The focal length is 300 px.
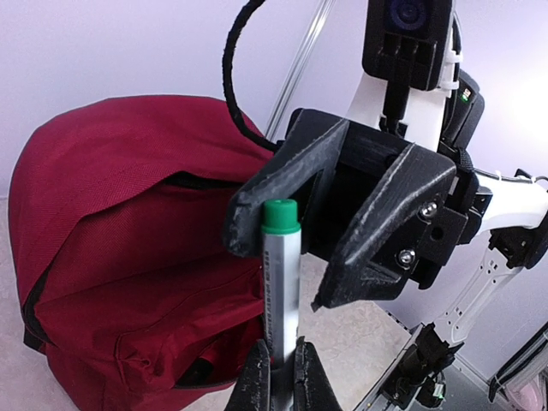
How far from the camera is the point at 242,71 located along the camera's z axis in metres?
0.795

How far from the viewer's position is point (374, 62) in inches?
4.38

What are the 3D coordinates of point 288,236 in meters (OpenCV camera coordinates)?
(0.004, 0.008, 0.080)

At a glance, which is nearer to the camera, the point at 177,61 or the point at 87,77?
the point at 87,77

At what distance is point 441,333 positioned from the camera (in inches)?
17.73

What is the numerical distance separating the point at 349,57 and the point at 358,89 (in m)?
0.788

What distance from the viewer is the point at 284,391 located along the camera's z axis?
0.086 metres

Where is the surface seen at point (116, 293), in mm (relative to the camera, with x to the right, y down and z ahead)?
(-124, 68, 208)

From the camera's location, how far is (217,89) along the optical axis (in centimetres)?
77.6

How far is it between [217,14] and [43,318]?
2.384 feet

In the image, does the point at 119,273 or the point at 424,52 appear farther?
the point at 119,273

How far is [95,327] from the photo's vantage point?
190 millimetres

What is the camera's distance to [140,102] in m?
0.205

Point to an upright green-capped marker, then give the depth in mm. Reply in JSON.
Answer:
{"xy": [282, 283], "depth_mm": 82}

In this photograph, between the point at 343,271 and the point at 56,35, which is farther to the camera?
the point at 56,35

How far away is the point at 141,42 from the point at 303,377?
0.701 m

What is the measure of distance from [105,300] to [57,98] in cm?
53.1

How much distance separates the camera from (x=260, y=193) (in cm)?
8.4
